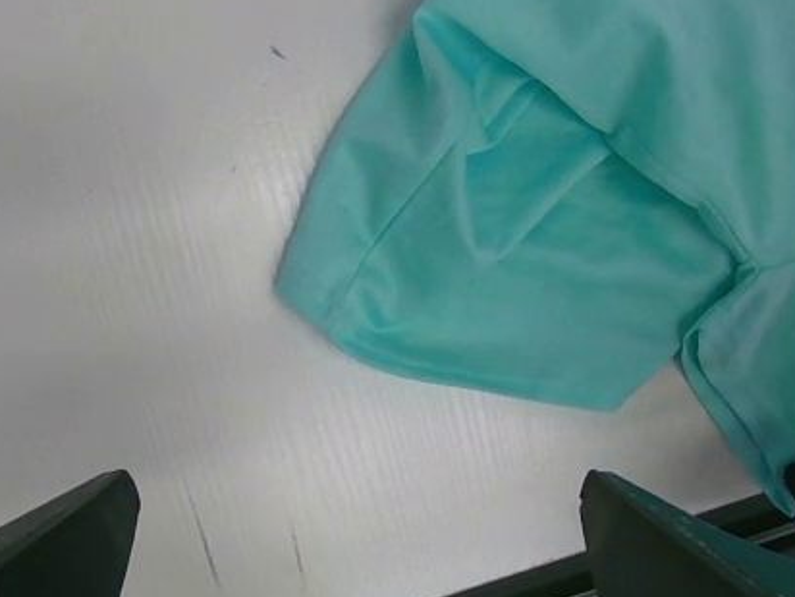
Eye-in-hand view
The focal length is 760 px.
**Give me the side offset to the green fabric located at 639,143, measured from the fingertips. Measure in cm. Answer in JSON. Use signs: + is left.**
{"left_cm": -12.2}

**How deep is the green fabric located at 639,143 relative to the fingertips, in the gripper's pointing direction, in cm? Answer in JSON.**
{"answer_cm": 21.3}

